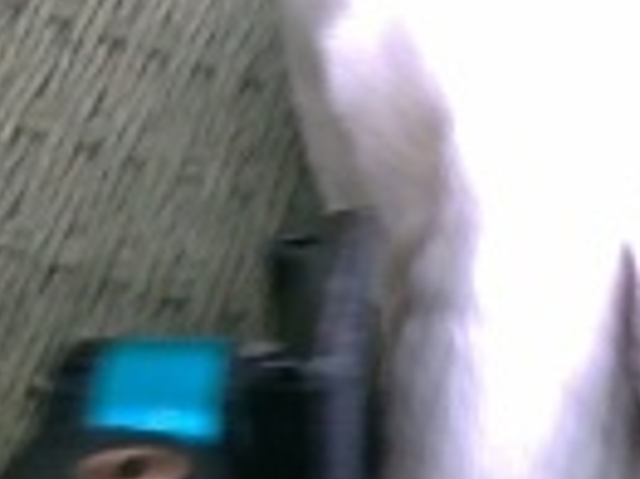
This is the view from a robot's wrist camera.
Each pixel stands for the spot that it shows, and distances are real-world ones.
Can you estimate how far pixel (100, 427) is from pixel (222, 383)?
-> 0.9 cm
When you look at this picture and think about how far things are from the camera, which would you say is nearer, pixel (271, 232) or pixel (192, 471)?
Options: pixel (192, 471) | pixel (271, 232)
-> pixel (192, 471)
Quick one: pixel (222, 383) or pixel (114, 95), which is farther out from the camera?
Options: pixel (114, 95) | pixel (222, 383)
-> pixel (114, 95)
